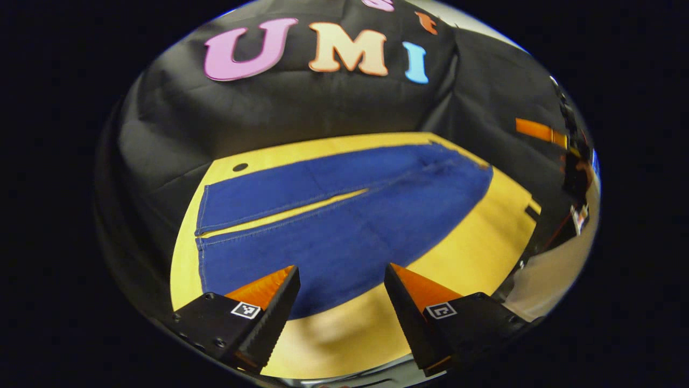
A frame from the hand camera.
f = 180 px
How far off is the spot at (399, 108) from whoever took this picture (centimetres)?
The spot at (399, 108) sits about 65.9 centimetres away.

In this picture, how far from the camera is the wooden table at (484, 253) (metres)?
The depth is 0.216 metres.

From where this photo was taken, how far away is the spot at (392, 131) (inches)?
Looks like 29.3 inches.

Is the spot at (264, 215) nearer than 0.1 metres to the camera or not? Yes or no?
No

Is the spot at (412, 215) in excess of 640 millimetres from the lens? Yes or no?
No

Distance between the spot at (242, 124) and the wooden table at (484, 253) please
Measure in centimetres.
That's roughly 77.8 centimetres.

